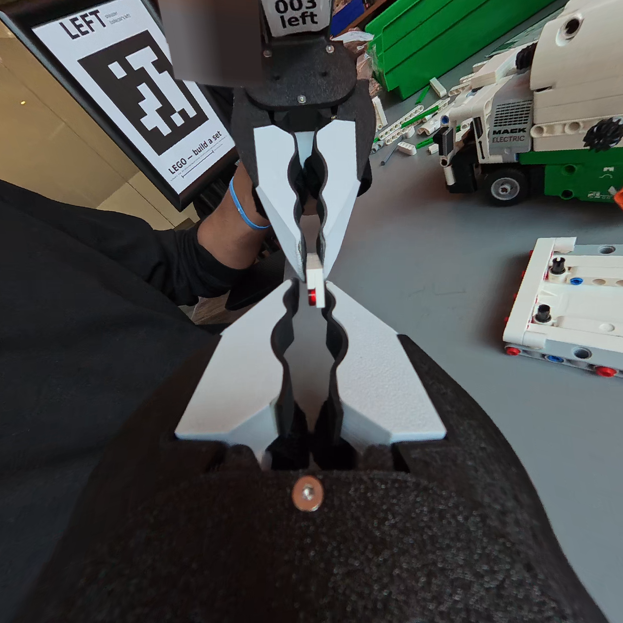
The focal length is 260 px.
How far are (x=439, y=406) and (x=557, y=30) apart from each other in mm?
181

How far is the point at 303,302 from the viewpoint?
264mm

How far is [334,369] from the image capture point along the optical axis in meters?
0.082

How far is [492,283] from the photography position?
0.553 ft

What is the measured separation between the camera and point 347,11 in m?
2.024

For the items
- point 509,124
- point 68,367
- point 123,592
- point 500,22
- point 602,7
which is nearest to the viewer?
point 123,592

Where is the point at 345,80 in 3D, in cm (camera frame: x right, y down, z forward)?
(2.2, -14.7, 16.8)

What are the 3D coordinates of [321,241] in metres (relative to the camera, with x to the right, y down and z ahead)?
(0.006, -0.041, 0.155)

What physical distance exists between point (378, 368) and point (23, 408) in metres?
0.248

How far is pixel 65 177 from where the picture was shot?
1898 millimetres

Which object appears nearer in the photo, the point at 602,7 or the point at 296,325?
the point at 602,7

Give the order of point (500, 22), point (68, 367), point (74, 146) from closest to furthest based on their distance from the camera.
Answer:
1. point (68, 367)
2. point (500, 22)
3. point (74, 146)

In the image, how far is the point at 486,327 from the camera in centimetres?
15.4

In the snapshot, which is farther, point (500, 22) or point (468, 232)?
point (500, 22)

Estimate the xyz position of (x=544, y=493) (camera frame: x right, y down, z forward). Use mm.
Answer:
(92, 71, 103)

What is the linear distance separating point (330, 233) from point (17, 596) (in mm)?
265

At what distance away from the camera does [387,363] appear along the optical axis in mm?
83

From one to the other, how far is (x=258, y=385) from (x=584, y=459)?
13.1 centimetres

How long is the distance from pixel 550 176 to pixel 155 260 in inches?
17.16

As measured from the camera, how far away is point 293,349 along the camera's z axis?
0.230m

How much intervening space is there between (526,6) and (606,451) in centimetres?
58.5

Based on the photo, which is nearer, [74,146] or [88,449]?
[88,449]

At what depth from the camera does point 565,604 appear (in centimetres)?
4.0
